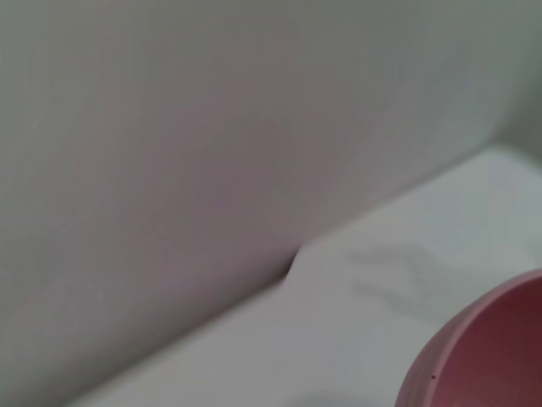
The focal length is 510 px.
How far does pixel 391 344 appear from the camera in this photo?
1.286ft

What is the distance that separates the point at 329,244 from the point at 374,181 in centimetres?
11.3

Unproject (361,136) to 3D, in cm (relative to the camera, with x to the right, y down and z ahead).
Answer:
(8.8, -6.4, 47.6)

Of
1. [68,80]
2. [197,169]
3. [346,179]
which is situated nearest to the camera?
[68,80]

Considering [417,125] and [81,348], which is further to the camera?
[417,125]

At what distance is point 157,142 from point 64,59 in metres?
0.081

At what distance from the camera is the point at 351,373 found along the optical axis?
370mm

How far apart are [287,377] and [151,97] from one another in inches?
8.22

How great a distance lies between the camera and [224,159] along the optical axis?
1.219 feet

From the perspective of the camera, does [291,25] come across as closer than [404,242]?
Yes

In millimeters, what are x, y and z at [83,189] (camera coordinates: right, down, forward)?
(-107, -10, 306)

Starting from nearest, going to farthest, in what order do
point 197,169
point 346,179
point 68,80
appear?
point 68,80, point 197,169, point 346,179

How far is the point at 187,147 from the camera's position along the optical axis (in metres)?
0.341

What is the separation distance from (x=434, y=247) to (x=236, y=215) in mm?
191

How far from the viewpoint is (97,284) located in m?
0.360

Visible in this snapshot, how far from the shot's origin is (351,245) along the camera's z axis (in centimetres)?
46.8

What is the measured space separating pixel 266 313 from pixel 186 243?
0.082 meters

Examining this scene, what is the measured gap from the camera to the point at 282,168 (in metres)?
0.424

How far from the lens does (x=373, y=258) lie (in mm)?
459

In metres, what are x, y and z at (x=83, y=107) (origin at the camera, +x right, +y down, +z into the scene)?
(-0.096, -0.052, 0.275)

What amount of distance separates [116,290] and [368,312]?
19.5 centimetres

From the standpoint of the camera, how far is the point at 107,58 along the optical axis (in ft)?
0.875

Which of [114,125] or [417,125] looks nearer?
[114,125]
